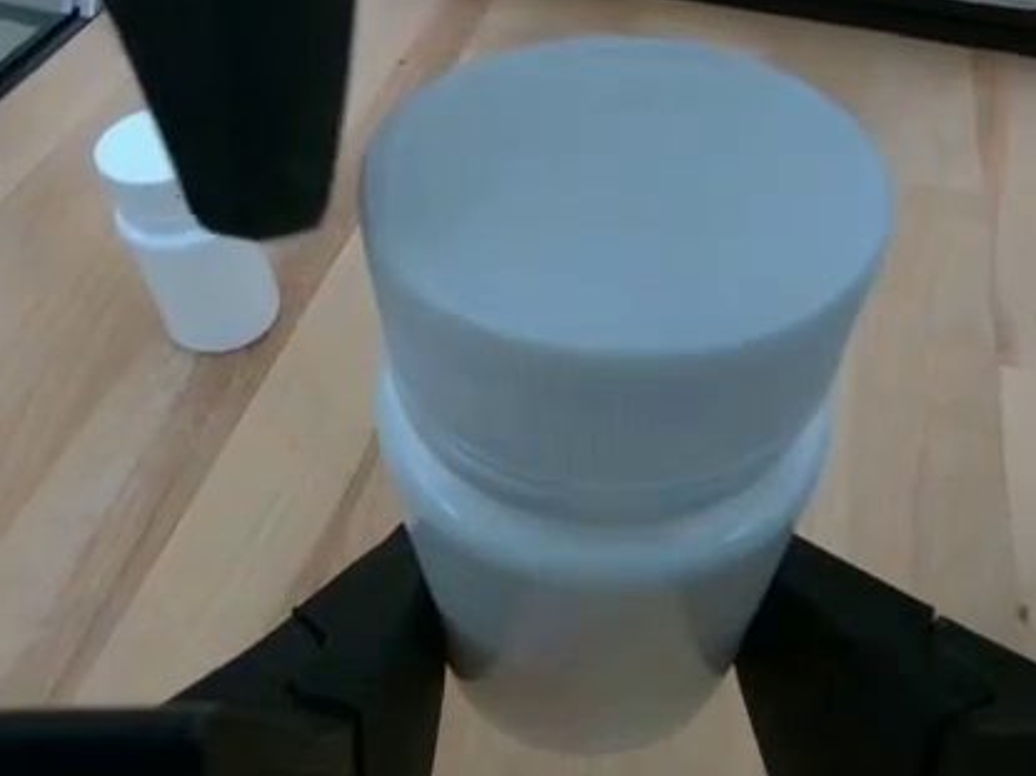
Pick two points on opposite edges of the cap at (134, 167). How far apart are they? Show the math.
Actual size: about 3.2 cm
Endpoints: (116, 123), (160, 226)
Size in pixels = sqrt((160 - 116)^2 + (226 - 123)^2) = 112 px
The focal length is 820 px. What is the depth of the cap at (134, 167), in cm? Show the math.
Depth = focal length * actual size / size in pixels = 820 * 3.2 / 112 = 23.4 cm
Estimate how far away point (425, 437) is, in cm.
6.3
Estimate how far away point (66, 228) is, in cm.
30.9
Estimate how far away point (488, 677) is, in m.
0.088
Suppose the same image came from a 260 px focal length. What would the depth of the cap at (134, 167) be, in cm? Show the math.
Depth = focal length * actual size / size in pixels = 260 * 3.2 / 112 = 7.4 cm
